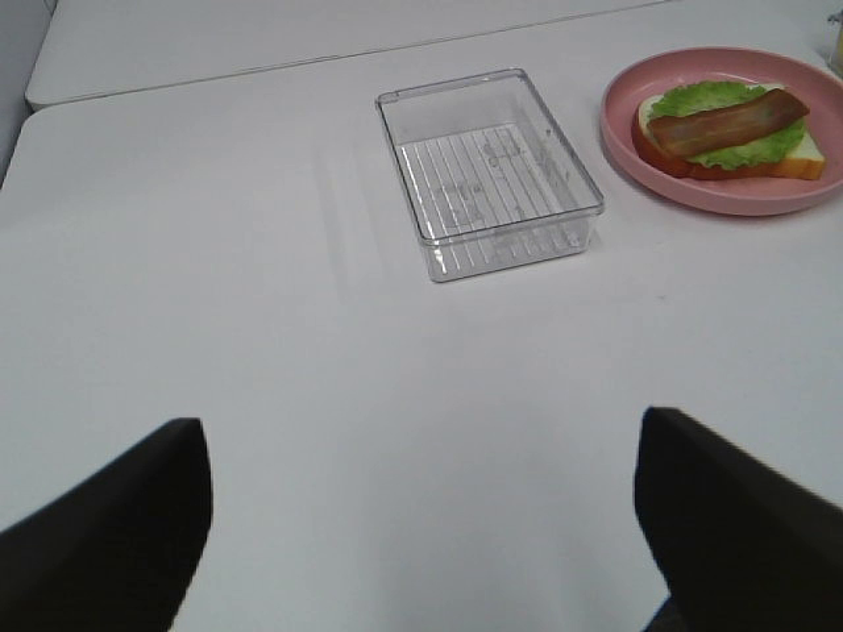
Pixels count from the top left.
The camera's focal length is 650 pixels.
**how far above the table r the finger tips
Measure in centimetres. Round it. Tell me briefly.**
The tips are 25 centimetres up.

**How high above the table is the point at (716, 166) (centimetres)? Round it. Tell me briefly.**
It's 2 centimetres up.

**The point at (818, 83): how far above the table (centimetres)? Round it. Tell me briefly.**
Its height is 3 centimetres.

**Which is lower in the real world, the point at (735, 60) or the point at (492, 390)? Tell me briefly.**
The point at (492, 390) is lower.

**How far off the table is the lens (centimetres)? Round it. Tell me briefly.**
It's 36 centimetres up.

